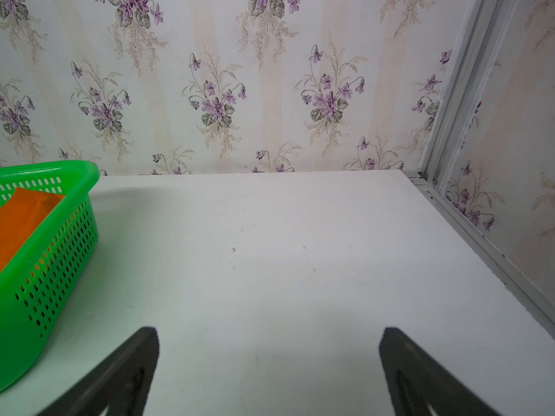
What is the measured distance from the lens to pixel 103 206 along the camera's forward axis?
0.39m

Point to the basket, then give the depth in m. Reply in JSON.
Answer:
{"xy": [48, 259], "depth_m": 0.201}

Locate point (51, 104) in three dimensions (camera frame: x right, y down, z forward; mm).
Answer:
(-465, -199, 451)

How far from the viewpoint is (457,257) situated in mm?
285

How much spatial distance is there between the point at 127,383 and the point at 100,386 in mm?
12

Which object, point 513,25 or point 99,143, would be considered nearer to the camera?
point 513,25

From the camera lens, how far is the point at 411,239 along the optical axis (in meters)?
0.31

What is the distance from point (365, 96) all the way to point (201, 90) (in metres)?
0.31

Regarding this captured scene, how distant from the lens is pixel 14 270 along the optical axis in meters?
0.16

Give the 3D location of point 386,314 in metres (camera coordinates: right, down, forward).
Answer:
(0.103, 0.095, 0.229)

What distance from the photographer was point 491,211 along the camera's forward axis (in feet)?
1.29

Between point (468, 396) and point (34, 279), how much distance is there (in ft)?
0.92

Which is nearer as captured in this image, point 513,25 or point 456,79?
point 513,25

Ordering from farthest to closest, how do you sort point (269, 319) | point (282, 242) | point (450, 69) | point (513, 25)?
1. point (450, 69)
2. point (513, 25)
3. point (282, 242)
4. point (269, 319)

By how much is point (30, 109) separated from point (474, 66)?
2.757ft

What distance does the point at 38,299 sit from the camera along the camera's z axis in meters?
0.19

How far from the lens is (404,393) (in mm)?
84

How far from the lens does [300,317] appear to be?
0.746 feet
